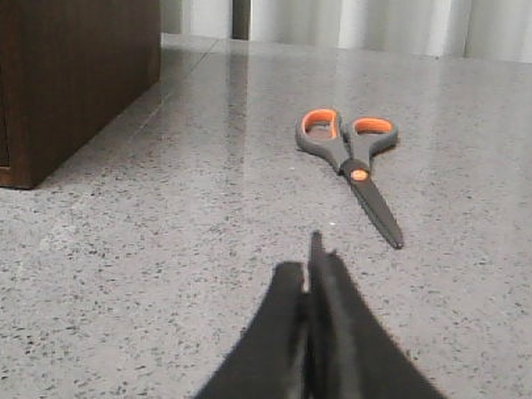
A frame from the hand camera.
- Figure out whether the scissors at (350, 146) lies left or right of the hand. Reply in plain English.
- I'd say right.
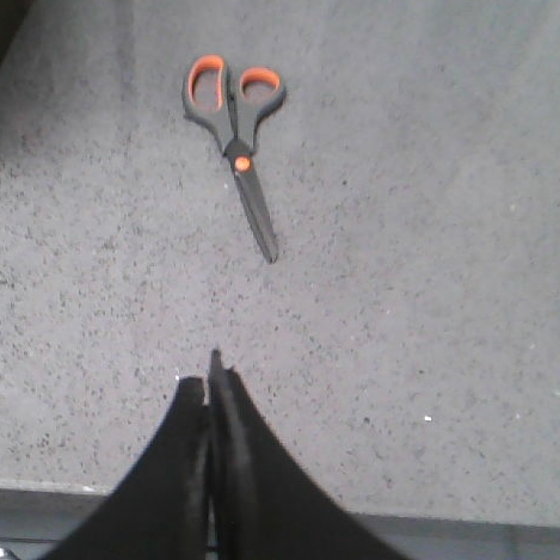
- Figure out whether the scissors at (233, 121) lies left or right of the hand. Reply in plain English.
- I'd say right.
